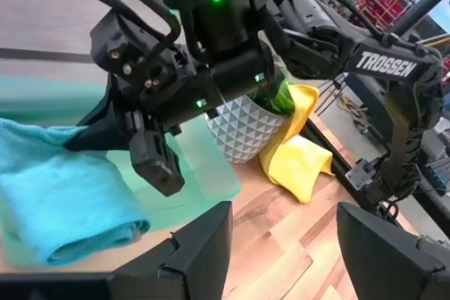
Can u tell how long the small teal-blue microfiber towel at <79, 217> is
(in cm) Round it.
12
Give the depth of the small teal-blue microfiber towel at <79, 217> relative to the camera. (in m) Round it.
0.25
